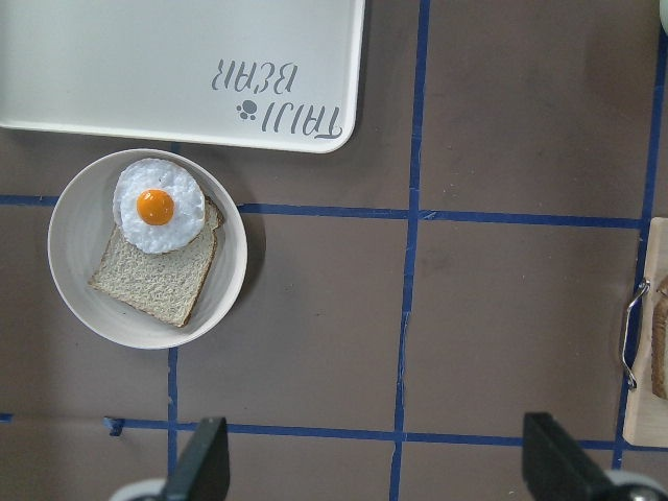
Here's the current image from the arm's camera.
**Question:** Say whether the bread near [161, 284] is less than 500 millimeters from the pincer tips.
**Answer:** Yes

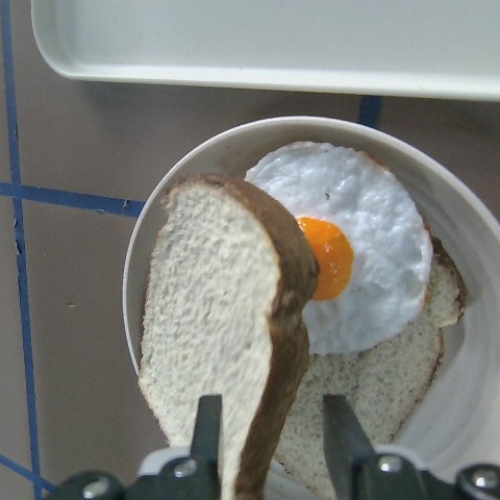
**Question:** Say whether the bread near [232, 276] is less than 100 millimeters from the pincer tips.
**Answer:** Yes

